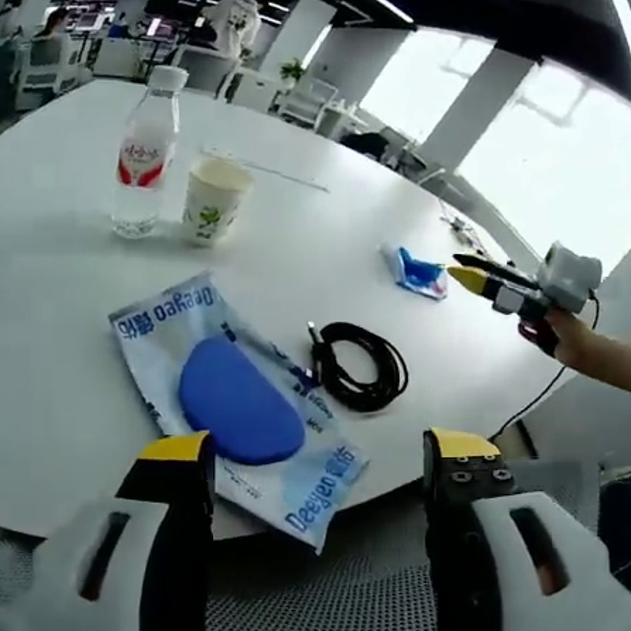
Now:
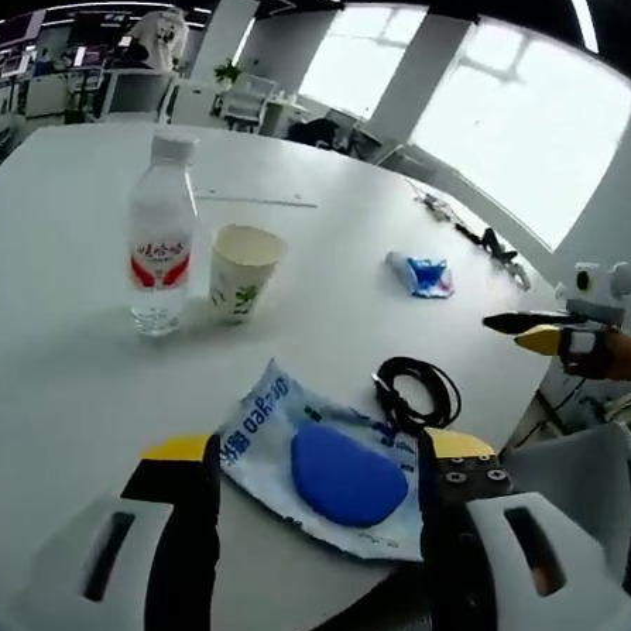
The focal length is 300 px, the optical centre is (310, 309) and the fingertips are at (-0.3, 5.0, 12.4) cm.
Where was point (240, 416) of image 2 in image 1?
[153, 302]
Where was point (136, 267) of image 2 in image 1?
[121, 168]
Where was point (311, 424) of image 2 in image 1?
[223, 339]
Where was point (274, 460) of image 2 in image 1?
[170, 356]
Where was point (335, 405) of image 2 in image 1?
[254, 333]
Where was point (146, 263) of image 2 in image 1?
[127, 162]
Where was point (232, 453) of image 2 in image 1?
[133, 330]
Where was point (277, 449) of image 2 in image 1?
[178, 347]
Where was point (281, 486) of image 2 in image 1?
[164, 380]
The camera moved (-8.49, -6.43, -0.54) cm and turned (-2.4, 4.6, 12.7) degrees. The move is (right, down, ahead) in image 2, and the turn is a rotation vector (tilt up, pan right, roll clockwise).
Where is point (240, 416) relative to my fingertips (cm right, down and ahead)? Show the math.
Same point in image 1: (153, 302)
Lens distortion: too large to triangulate
Depth ≈ 20.7 cm
Right of the camera ≈ -5.2 cm
Down from the camera ≈ 7.9 cm
From the fingertips = (right, down, depth) - fingertips = (-5.2, 7.9, 20.7) - (-0.3, 5.0, 12.4) = (-4.9, 2.9, 8.3) cm
Between the fingers? no
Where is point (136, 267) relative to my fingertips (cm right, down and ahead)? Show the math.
Same point in image 1: (121, 168)
Lens distortion: too large to triangulate
Depth ≈ 19.5 cm
Right of the camera ≈ -13.0 cm
Down from the camera ≈ -3.1 cm
From the fingertips = (right, down, depth) - fingertips = (-13.0, -3.1, 19.5) - (-0.3, 5.0, 12.4) = (-12.7, -8.1, 7.1) cm
Between the fingers? no
